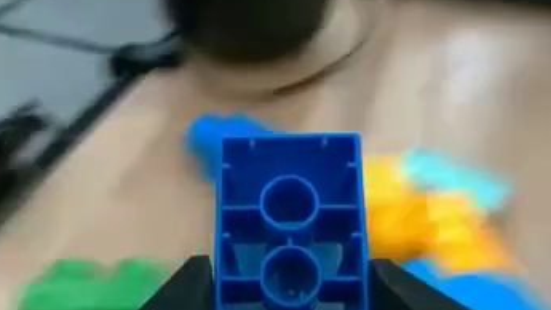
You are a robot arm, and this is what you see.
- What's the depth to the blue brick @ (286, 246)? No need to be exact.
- The depth is 9 cm.
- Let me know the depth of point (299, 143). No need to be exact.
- It's roughly 11 cm from the lens.
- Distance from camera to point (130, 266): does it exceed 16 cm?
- Yes.
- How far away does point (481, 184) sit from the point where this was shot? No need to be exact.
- Depth: 31 cm.
